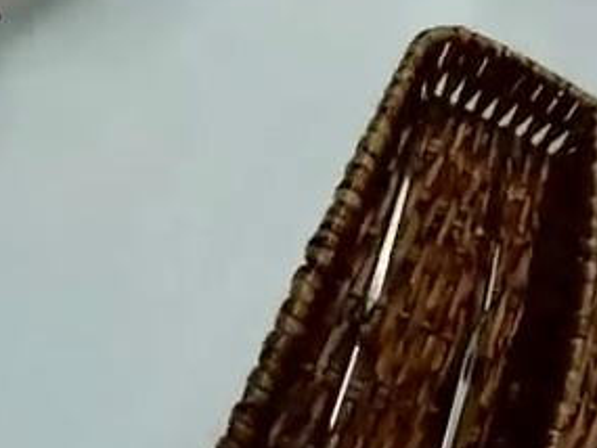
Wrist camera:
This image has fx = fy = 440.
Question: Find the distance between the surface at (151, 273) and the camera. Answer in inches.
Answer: 6.4

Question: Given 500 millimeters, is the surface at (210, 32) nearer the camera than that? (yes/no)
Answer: Yes

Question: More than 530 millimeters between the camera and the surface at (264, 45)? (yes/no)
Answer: No

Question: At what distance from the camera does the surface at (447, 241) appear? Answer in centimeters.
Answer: 17.1

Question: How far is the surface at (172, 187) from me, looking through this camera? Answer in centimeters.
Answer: 18.2

